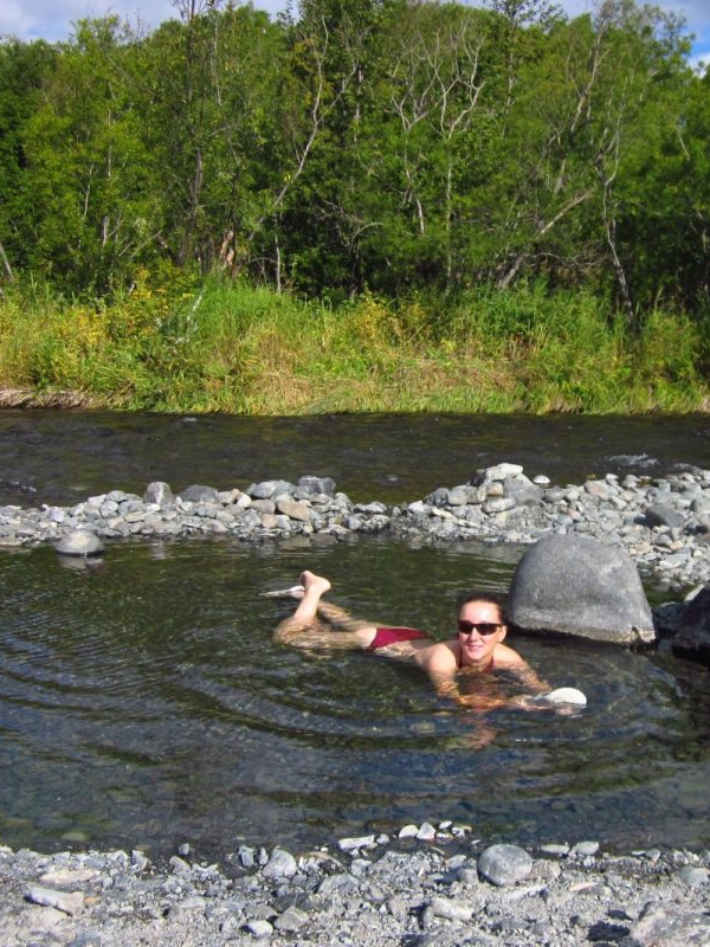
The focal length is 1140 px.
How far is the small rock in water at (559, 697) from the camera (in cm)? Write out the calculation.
Endpoints: (537, 697), (587, 700)
Actual size ~ 32.5 cm
Size in the image = sqrt((587 - 537)**2 + (700 - 697)**2) = 50 px
Distance = focal length * actual size / size in the image = 1140 * 32.5 / 50 = 741.0 cm
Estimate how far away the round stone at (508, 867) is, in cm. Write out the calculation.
Endpoints: (476, 864), (533, 864)
Actual size ~ 25.3 cm
Size in the image = 533 - 476 = 57 px
Distance = focal length * actual size / size in the image = 1140 * 25.3 / 57 = 506.0 cm
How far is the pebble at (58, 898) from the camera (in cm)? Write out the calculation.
Endpoints: (24, 895), (84, 904)
Actual size ~ 25.0 cm
Size in the image = sqrt((84 - 24)**2 + (904 - 895)**2) = 61 px
Distance = focal length * actual size / size in the image = 1140 * 25.0 / 61 = 467.2 cm
